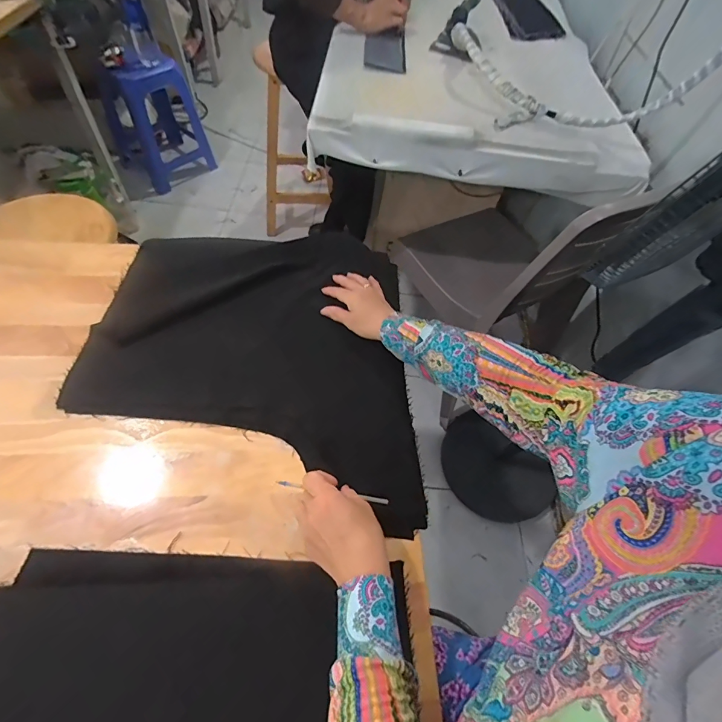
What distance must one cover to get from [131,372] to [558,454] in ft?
1.70

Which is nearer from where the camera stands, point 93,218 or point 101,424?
point 101,424

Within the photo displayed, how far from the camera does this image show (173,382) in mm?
518

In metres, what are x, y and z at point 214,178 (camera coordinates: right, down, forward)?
(-0.717, -0.888, 1.893)

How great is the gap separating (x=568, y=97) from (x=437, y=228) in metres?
0.47

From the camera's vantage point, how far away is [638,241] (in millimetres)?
600

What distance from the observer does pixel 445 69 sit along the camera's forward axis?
3.407 feet

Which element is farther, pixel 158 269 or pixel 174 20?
pixel 174 20

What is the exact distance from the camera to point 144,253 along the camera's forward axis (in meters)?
0.63

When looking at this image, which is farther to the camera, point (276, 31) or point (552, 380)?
point (276, 31)

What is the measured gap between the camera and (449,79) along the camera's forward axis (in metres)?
0.99

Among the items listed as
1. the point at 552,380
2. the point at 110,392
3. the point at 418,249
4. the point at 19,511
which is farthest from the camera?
the point at 418,249

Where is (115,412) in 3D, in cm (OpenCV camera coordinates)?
(-31.6, 6.6, 49.9)

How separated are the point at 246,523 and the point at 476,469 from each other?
0.87 m

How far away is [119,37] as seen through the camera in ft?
6.45

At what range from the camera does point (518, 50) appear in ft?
3.73

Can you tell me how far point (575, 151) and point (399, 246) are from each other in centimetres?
47.9

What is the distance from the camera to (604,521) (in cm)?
25.3

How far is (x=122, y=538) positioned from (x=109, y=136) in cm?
204.7

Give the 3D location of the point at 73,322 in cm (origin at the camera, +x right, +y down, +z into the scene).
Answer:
(-41.4, -5.6, 56.0)

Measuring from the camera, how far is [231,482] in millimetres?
472

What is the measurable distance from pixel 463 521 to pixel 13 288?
45.98 inches

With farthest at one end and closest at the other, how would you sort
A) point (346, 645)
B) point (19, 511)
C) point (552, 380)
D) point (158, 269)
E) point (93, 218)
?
point (93, 218), point (158, 269), point (19, 511), point (552, 380), point (346, 645)
